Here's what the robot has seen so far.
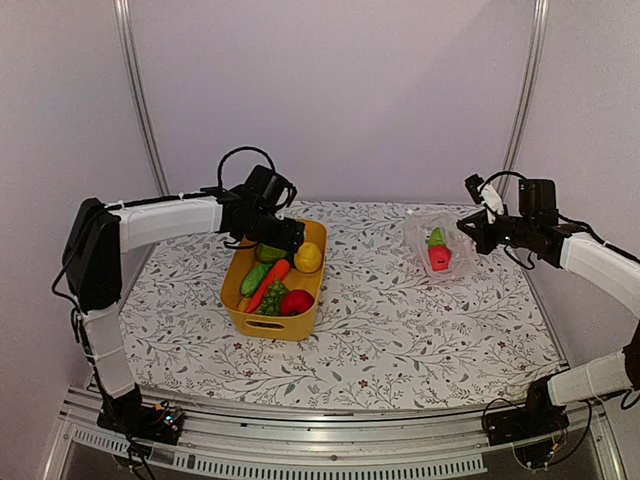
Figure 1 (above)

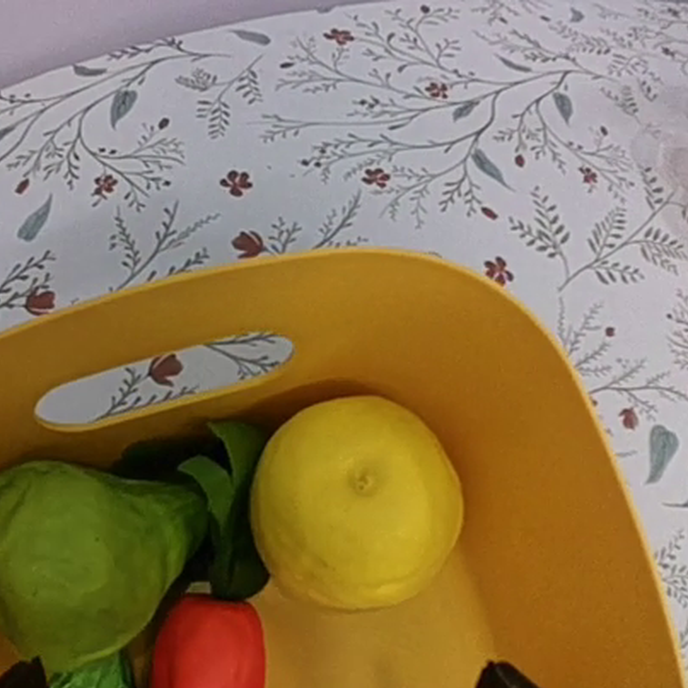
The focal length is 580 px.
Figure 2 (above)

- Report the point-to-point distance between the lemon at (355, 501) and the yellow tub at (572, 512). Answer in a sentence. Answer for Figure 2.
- My estimate is 2.5 inches.
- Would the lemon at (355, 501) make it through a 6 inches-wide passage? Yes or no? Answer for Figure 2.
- Yes
